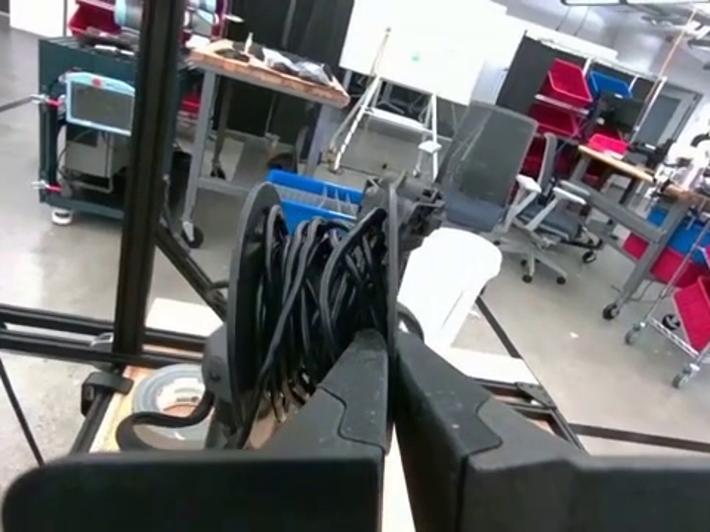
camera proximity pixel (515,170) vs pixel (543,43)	Pixel (515,170).
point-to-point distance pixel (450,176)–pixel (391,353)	3.2 meters.
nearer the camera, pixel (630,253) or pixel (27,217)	Pixel (27,217).
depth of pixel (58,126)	2.3 meters.
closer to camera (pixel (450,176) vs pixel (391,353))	Pixel (391,353).
